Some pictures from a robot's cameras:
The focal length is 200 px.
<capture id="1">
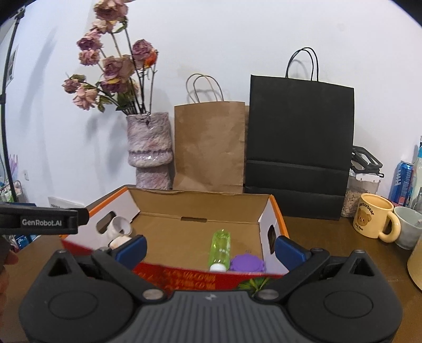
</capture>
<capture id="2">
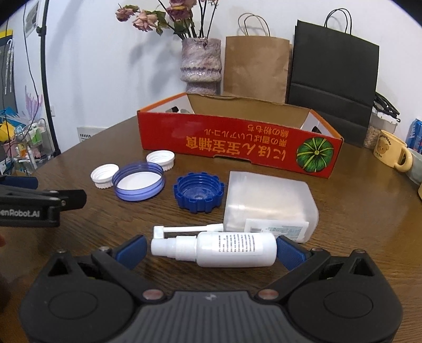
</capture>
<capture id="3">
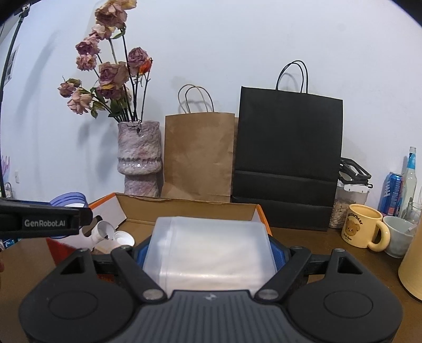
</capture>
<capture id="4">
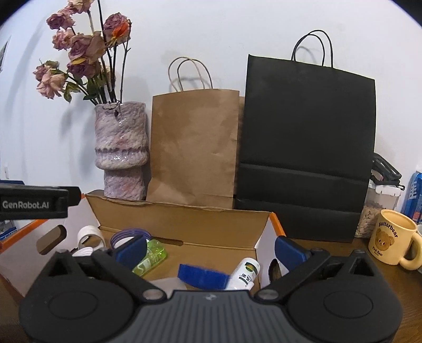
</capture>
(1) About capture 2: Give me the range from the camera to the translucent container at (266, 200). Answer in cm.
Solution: 16 cm.
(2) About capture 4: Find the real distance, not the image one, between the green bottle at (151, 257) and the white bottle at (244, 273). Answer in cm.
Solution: 12 cm.
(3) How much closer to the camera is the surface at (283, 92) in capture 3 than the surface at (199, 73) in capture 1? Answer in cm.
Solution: 11 cm.
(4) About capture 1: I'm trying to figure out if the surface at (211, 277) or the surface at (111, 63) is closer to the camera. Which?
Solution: The surface at (211, 277).
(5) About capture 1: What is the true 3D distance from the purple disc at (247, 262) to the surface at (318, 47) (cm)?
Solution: 58 cm.
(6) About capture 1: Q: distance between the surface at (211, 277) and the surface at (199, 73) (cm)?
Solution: 54 cm.
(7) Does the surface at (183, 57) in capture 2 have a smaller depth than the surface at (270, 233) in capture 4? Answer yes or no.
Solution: No.
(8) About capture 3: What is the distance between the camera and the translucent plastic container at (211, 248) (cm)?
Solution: 10 cm.
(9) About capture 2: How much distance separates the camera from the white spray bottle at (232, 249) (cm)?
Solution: 13 cm.
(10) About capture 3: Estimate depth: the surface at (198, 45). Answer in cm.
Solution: 49 cm.
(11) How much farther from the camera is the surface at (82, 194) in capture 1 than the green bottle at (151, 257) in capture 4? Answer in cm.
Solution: 58 cm.
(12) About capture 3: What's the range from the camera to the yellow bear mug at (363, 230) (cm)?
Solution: 33 cm.
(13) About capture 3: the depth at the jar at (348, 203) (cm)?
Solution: 41 cm.
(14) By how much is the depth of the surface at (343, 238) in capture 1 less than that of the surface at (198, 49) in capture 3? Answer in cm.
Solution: 14 cm.
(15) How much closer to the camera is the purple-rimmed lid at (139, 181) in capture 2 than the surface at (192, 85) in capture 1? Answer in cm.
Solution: 28 cm.
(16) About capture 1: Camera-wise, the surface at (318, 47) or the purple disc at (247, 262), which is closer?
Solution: The purple disc at (247, 262).
